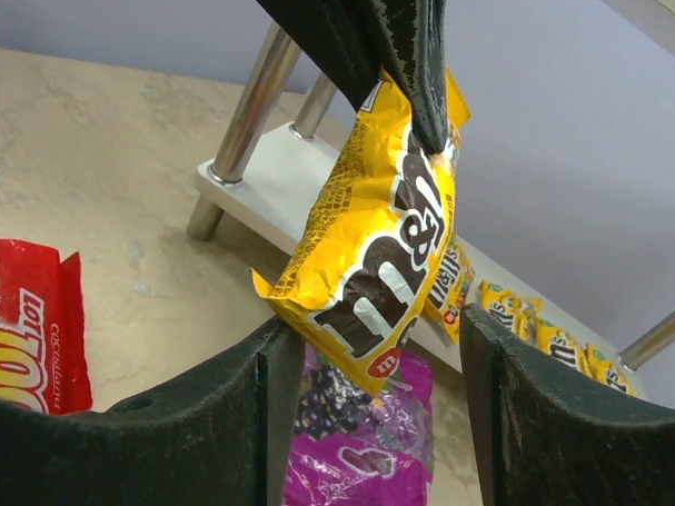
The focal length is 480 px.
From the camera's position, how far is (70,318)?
0.838 ft

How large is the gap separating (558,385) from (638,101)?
61.1 cm

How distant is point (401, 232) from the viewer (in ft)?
0.431

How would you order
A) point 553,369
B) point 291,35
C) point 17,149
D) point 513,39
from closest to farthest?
point 553,369 → point 291,35 → point 17,149 → point 513,39

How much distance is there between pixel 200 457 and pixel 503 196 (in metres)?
0.671

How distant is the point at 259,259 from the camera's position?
1.514 feet

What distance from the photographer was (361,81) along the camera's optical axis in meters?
0.146

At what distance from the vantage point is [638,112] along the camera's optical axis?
553 mm

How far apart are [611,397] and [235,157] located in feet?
1.175

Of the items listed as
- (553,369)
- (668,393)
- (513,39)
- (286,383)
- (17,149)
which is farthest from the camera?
(513,39)

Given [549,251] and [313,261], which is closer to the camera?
[313,261]

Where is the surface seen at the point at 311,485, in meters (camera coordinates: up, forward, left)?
(-0.127, 0.262, 0.014)

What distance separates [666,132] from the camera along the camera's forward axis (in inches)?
21.18

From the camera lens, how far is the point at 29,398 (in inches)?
8.45

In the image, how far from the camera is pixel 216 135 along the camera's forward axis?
589 mm

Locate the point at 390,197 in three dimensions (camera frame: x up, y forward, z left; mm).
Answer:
(15, 131, -15)

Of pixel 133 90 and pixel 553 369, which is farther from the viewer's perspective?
pixel 133 90

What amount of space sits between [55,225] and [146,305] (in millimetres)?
94

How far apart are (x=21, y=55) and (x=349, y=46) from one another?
20.21 inches

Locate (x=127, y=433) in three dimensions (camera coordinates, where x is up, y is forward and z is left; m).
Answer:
(-0.018, 0.049, 0.021)

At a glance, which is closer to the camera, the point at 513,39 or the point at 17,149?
the point at 17,149

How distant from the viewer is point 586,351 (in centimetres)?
45.9

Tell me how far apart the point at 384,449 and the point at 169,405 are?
10.18 inches
